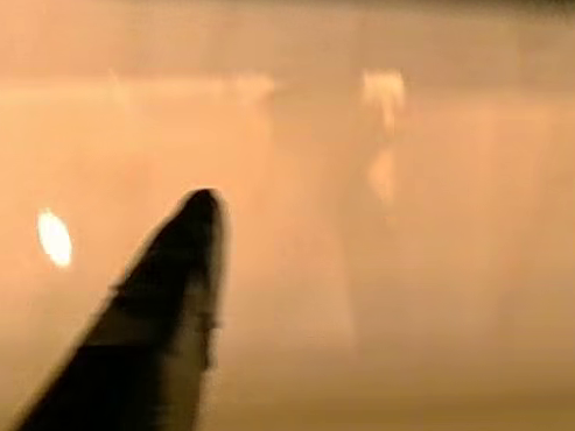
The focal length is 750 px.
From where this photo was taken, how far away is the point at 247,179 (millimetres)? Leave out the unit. 341
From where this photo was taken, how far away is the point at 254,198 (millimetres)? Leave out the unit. 344
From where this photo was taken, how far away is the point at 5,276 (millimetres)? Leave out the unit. 364
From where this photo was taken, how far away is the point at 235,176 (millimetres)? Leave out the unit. 341
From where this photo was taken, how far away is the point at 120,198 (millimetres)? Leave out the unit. 347
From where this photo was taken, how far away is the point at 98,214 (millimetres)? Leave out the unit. 351
